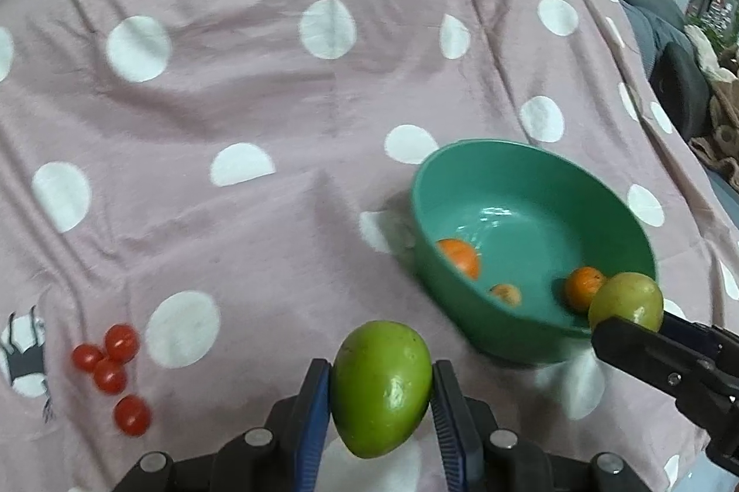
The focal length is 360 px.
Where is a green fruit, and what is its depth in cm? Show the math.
Location: (382, 371)
Edge pixels: (331, 387), (428, 392)
Apparent size = √((428 − 331)² + (392 − 387)²) = 97 px
True size ≈ 3.0 cm
Distance from the camera = focal length × true size / apparent size = 360 × 3.0 / 97 = 11.1 cm
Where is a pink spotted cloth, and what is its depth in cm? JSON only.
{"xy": [178, 139], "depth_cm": 30.6}
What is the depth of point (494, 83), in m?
0.437
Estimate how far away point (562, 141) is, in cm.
43.0
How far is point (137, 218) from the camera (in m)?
0.271
